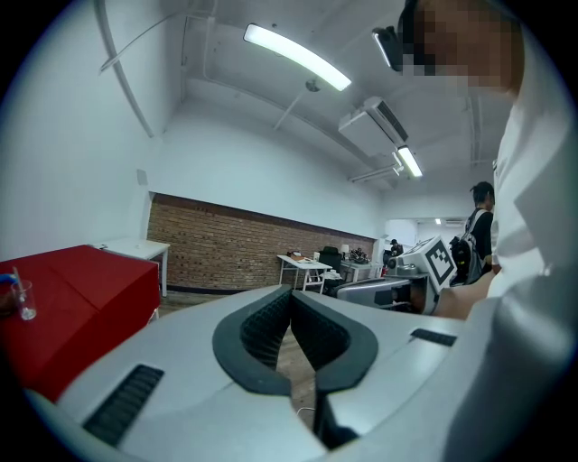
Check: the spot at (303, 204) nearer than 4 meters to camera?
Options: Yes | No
Yes
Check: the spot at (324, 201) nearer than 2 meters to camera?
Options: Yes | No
No
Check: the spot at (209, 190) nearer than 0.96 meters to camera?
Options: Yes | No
No
